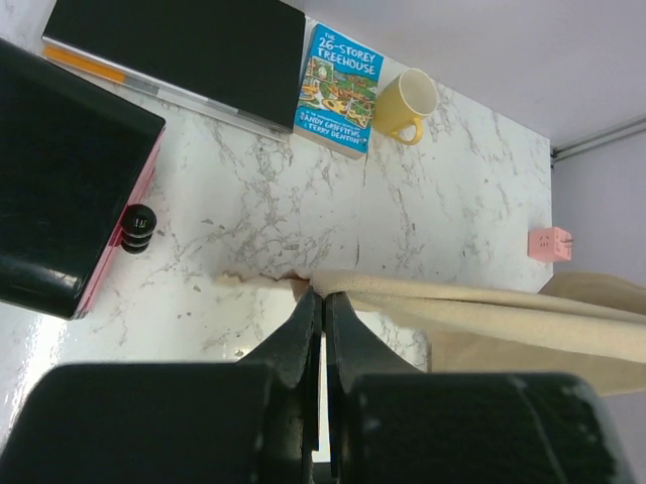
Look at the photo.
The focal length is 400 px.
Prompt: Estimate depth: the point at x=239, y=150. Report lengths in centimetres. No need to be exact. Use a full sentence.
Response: The estimated depth of the point at x=239, y=150 from the camera is 58 cm.

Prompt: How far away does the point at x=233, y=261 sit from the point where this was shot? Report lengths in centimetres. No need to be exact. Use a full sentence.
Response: The depth of the point at x=233, y=261 is 55 cm.

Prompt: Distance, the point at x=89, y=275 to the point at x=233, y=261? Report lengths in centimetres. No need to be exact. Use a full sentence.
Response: The straight-line distance between the point at x=89, y=275 and the point at x=233, y=261 is 24 cm.

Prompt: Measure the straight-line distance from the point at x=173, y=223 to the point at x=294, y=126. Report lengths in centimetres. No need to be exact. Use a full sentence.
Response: The distance separating the point at x=173, y=223 and the point at x=294, y=126 is roughly 22 cm.

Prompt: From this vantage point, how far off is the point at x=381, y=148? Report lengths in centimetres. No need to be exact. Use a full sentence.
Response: From where the picture was taken, the point at x=381, y=148 is about 70 cm away.

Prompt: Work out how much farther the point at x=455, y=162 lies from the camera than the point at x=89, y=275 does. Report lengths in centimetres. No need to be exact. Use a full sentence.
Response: Taking the point at x=89, y=275 as the reference, the point at x=455, y=162 is farther away by 48 cm.

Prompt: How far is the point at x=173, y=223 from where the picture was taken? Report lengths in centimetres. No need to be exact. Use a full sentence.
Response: The camera depth at the point at x=173, y=223 is 52 cm.

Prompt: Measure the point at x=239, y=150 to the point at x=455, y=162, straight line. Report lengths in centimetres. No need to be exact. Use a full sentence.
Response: Measured in 3D, the distance from the point at x=239, y=150 to the point at x=455, y=162 is 44 cm.

